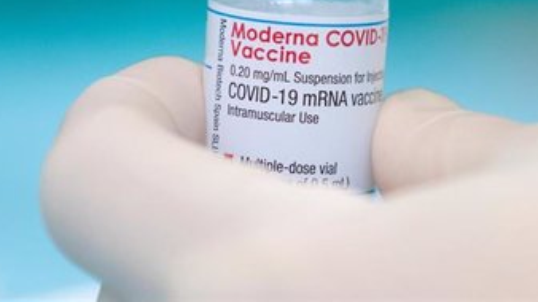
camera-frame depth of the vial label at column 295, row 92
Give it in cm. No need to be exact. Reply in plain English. Roughly 28 centimeters.
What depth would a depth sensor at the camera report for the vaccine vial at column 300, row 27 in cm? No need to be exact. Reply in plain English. Maybe 28 centimeters.
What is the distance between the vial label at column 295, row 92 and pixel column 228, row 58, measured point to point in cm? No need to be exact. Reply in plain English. roughly 1 centimeter
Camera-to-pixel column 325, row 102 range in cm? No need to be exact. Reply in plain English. Depth: 28 centimeters.
